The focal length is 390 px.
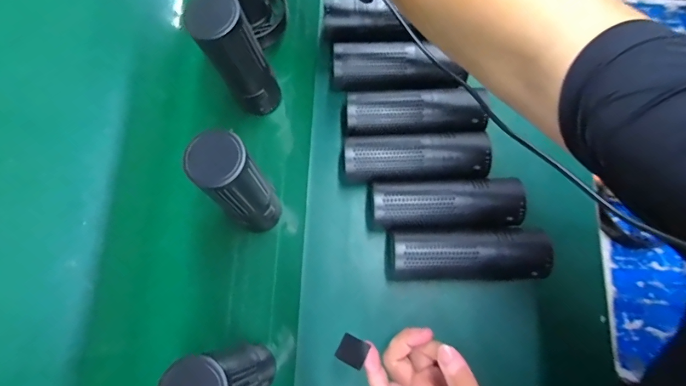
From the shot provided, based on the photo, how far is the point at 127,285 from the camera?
0.465 metres

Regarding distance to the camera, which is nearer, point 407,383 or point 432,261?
point 407,383

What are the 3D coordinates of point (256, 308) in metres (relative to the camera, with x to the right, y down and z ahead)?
(-0.101, 0.136, 0.461)

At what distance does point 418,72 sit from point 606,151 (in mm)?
264

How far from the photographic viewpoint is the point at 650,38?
0.716 feet

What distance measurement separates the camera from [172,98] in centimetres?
52.2

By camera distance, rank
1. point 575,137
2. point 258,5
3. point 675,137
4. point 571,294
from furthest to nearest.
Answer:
point 258,5, point 571,294, point 575,137, point 675,137

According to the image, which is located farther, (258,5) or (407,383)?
(258,5)

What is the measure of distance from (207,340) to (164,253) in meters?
0.111

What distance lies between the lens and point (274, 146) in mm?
528

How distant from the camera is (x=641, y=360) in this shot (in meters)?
0.440

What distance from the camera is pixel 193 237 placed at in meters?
0.461

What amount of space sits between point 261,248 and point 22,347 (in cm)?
32.2

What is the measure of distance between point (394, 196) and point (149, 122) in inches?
12.97

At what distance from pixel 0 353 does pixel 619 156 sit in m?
0.675

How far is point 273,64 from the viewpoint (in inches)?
22.38

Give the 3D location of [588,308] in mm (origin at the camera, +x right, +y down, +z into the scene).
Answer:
(277, 131, 445)

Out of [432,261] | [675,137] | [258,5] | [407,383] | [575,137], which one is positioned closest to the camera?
[675,137]

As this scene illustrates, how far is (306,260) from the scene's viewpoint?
459 mm

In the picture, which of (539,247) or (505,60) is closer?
(505,60)

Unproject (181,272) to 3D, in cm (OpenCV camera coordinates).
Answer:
(-18.5, 9.1, 45.2)

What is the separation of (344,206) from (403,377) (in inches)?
7.75

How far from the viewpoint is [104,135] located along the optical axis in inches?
21.19
